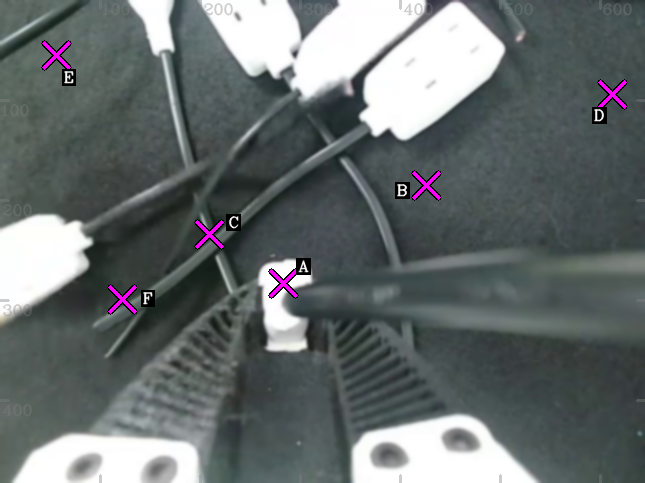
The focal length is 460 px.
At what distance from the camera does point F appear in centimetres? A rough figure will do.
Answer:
19
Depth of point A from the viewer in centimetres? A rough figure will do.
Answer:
13
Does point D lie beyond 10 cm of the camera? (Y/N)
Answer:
Y
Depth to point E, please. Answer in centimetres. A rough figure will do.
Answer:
21
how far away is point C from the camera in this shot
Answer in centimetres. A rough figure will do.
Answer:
19
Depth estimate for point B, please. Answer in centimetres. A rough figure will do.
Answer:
18
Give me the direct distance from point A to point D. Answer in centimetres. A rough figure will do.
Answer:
15
